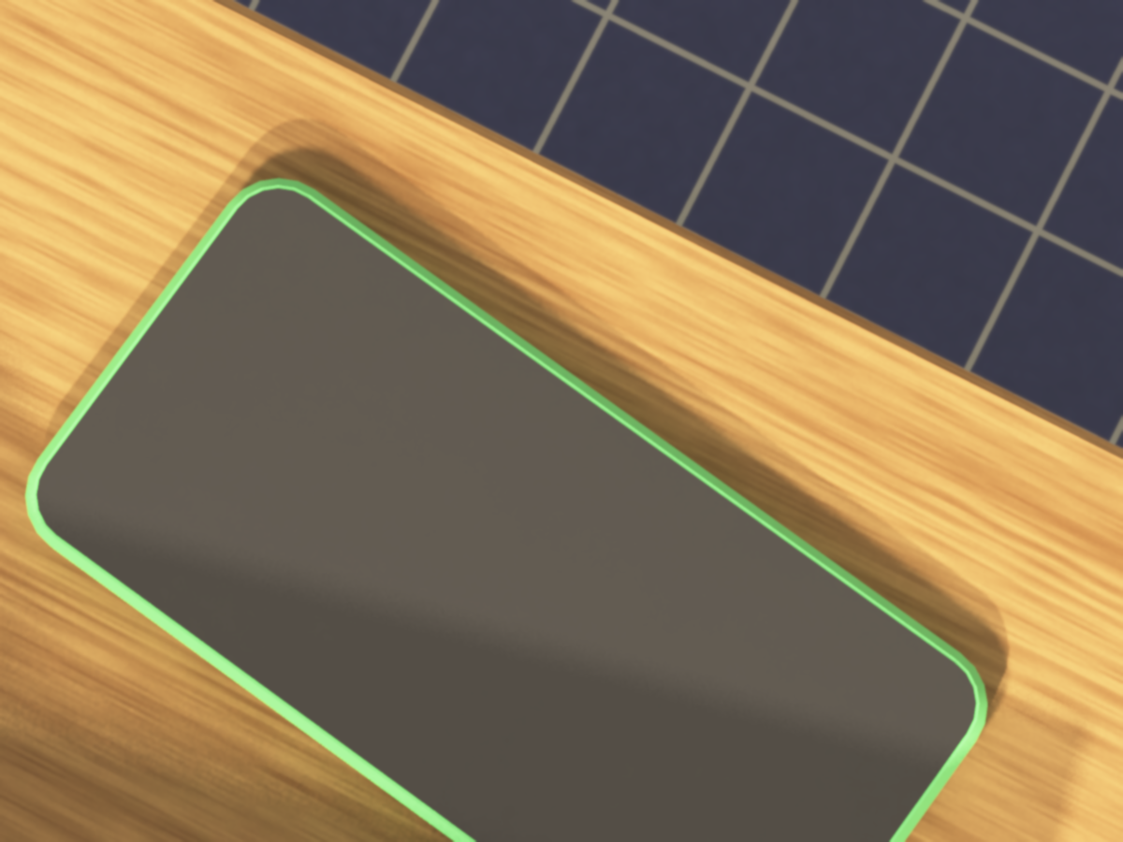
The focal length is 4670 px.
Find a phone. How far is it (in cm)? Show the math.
Pixel: (482, 563)
Edges: (375, 783), (635, 420)
Size in the image = sqrt((635 - 375)^2 + (783 - 420)^2) = 447 px
Real size: about 7.6 cm
Distance = focal length * real size / size in the image = 4670 * 7.6 / 447 = 79.4 cm
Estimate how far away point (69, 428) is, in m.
0.796
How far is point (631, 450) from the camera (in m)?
0.795
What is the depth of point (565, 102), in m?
1.581
